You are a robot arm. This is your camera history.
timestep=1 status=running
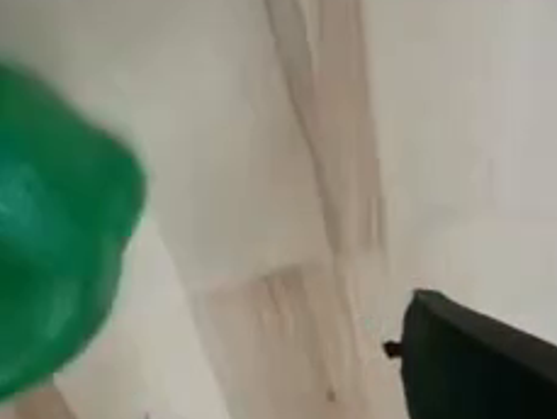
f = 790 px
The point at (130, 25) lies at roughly 0.161 m from the camera.
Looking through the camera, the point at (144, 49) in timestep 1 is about 0.165 m away.
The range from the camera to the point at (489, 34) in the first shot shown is 0.193 m.
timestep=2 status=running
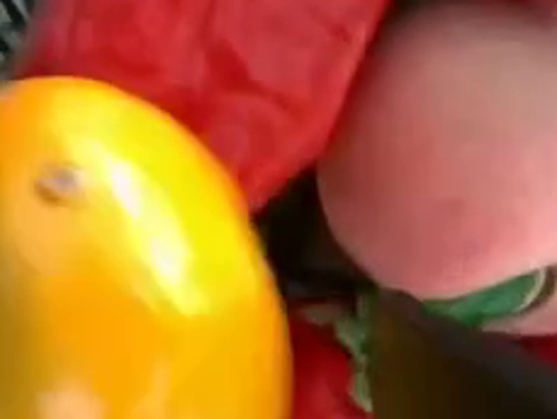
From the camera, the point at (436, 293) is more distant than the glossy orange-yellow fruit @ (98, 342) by 0.037 m.
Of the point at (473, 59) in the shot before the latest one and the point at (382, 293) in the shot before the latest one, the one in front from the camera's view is the point at (473, 59) in the shot before the latest one.
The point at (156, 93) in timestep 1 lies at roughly 0.173 m from the camera.
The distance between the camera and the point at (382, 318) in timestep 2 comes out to 0.107 m.
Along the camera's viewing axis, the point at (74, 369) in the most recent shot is 0.093 m out.
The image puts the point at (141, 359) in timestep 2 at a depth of 0.094 m.
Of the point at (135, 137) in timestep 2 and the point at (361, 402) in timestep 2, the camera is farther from the point at (361, 402) in timestep 2.
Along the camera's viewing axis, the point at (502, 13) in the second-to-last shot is 0.190 m out.
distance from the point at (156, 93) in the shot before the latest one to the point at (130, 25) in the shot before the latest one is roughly 0.018 m
